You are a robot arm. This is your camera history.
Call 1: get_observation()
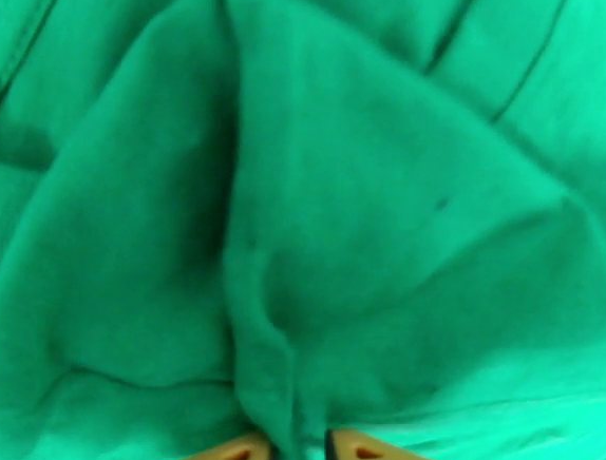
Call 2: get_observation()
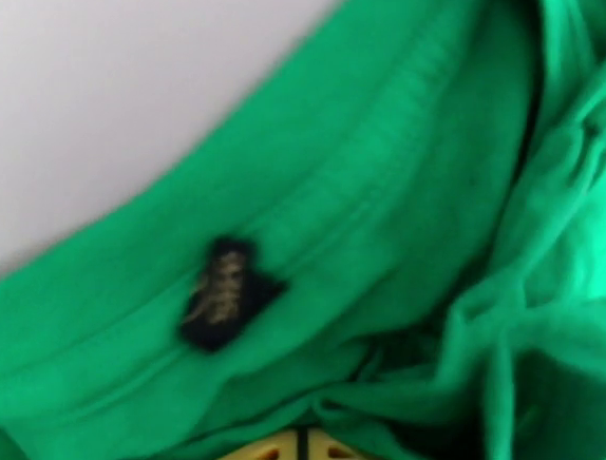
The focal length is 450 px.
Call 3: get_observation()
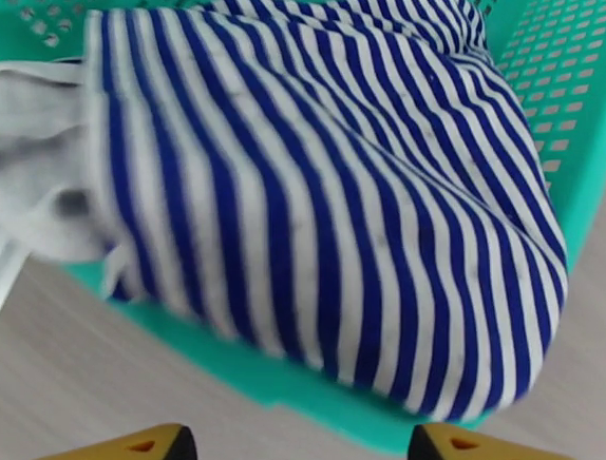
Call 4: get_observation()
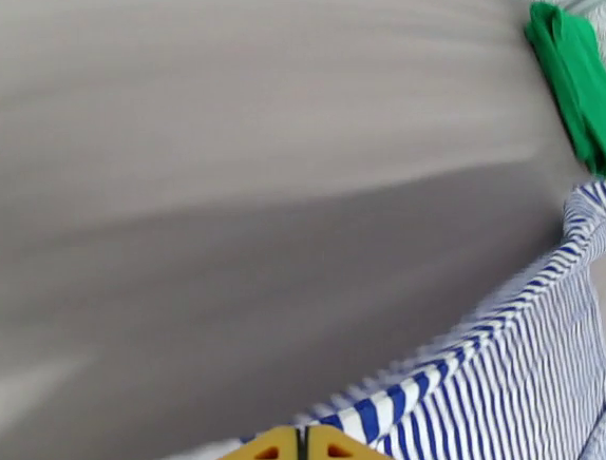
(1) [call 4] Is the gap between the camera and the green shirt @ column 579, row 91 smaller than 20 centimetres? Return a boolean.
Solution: false
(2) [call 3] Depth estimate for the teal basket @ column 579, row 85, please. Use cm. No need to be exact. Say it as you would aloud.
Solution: sixteen centimetres
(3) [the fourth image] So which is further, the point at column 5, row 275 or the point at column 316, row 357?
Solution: the point at column 316, row 357
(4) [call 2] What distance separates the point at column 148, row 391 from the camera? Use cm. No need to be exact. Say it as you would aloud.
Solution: seven centimetres
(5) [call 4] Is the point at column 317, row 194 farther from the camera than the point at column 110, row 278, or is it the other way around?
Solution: the point at column 317, row 194
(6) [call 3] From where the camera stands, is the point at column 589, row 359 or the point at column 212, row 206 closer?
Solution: the point at column 212, row 206
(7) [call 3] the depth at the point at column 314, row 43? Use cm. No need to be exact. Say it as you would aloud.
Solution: fourteen centimetres
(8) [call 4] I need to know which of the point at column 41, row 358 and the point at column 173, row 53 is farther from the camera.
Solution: the point at column 173, row 53
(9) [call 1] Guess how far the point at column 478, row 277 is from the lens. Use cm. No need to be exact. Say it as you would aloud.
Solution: nine centimetres
